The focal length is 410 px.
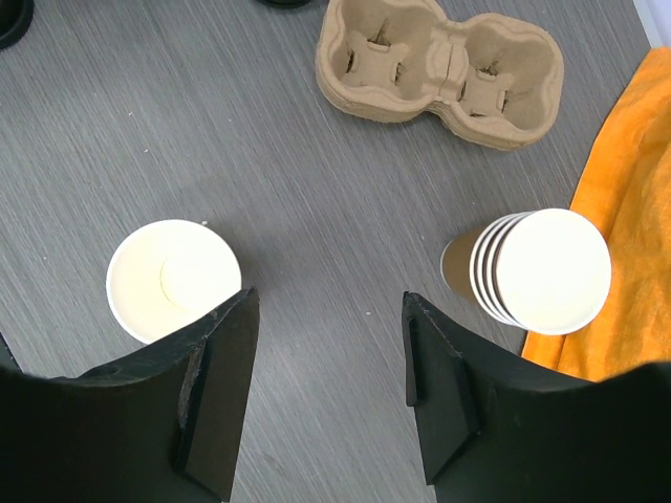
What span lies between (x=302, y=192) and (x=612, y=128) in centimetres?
33.6

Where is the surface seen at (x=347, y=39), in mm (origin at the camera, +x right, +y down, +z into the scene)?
(9, -184, 355)

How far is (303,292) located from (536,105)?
268 mm

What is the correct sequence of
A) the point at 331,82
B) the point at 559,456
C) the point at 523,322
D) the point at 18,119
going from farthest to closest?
the point at 18,119, the point at 331,82, the point at 523,322, the point at 559,456

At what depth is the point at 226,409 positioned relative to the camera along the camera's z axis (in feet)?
0.344

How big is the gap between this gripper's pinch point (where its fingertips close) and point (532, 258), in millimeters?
192

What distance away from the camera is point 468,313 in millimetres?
411

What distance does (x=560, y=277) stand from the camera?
0.285 meters

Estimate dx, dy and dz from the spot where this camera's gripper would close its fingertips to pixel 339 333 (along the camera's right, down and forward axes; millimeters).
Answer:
(5, 60, 240)

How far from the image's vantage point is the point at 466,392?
0.076 m

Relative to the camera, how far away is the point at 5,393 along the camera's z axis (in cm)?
4.0

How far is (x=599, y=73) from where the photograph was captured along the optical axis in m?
0.437

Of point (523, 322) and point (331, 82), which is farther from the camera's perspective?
point (331, 82)

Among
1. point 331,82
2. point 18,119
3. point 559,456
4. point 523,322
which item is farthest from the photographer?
point 18,119

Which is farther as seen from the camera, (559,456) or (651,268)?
(651,268)

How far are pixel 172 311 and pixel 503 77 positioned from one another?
362mm

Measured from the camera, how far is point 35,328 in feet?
1.134

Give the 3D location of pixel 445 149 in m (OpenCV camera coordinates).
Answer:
(0.107, -0.101, 0.406)

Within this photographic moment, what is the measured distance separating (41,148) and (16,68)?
0.069 m

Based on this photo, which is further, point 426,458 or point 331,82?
point 331,82

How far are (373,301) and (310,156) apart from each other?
0.490 ft

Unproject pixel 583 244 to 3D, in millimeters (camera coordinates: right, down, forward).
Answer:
(174, -4, 287)

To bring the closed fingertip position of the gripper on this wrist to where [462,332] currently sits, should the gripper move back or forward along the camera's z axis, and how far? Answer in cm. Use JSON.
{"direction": "back", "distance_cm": 4.8}

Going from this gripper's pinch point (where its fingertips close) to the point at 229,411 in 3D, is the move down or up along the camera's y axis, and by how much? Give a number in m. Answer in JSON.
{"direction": "down", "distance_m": 0.024}

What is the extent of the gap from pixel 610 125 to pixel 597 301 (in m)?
0.245

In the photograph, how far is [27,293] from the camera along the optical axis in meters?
0.345

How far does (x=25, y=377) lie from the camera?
0.040 meters
